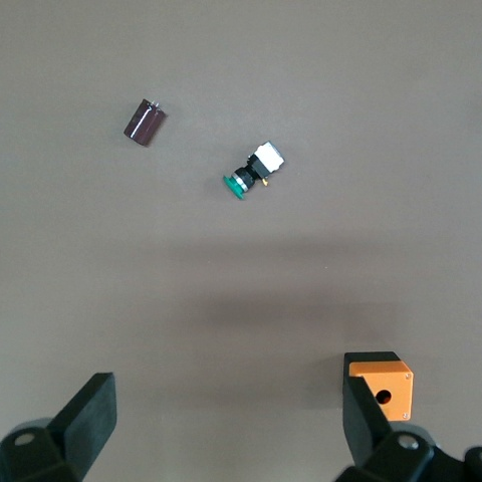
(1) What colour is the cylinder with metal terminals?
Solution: It is a dark purplish brown.
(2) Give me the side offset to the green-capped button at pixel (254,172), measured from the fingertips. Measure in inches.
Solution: 0.3 in to the right.
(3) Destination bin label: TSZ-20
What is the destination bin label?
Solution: The destination bin label is TSZ-20.
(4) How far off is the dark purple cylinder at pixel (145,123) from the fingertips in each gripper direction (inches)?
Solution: To get to the dark purple cylinder at pixel (145,123): 5.1 in to the left, 6.7 in up and 13.6 in forward.
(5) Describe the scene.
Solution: A small dark cylindrical part and a push-button-like part with a green end lie apart on a plain greyish surface. Black gripper fingers reach in from the bottom corners, and an orange and black box sits by the right one.
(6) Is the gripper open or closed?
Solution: The gripper is open, with its fingers spread apart.
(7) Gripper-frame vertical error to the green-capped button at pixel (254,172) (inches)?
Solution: Around 4.3 in up, I think.
